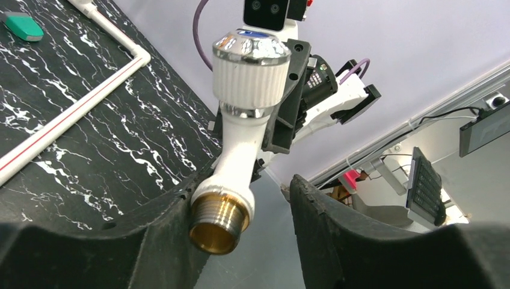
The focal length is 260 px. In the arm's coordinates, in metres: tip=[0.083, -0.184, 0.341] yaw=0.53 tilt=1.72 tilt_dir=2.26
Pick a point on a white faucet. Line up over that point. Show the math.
White faucet: pixel (240, 150)
Where the gripper would land: below the image
Gap right in the image: about -0.018 m
Gap up in the image: about -0.003 m
Image right, in the arm's axes = (cos(yaw), sin(yaw)) = (cos(0.53), sin(0.53)) = (0.863, 0.506)
Image up, in the arm's axes = (-sin(yaw), cos(yaw)) = (-0.506, 0.863)
Move = gap right * image right + gap up * image up = -0.018 * (0.863, 0.506) + (-0.003) * (-0.506, 0.863) = (-0.014, -0.012) m
Target = tip + move = (0.083, -0.184) + (-0.014, -0.012) = (0.069, -0.196) m
Length of the move = sqrt((-0.014)^2 + (-0.012)^2) = 0.018 m
Lined up before the move (within 0.02 m)? 0.018 < 0.02, so yes
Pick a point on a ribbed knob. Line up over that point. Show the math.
Ribbed knob: pixel (251, 84)
Where the gripper would land: below the image
Gap right in the image: about -0.038 m
Gap up in the image: about 0.004 m
Image right, in the arm's axes = (cos(yaw), sin(yaw)) = (cos(0.53), sin(0.53)) = (0.863, 0.506)
Image up, in the arm's axes = (-sin(yaw), cos(yaw)) = (-0.506, 0.863)
Move = gap right * image right + gap up * image up = -0.038 * (0.863, 0.506) + 0.004 * (-0.506, 0.863) = (-0.035, -0.016) m
Target = tip + move = (0.083, -0.184) + (-0.035, -0.016) = (0.048, -0.200) m
Length of the move = sqrt((-0.035)^2 + (-0.016)^2) = 0.038 m
Lined up before the move (within 0.02 m)? 0.038 >= 0.02, so no
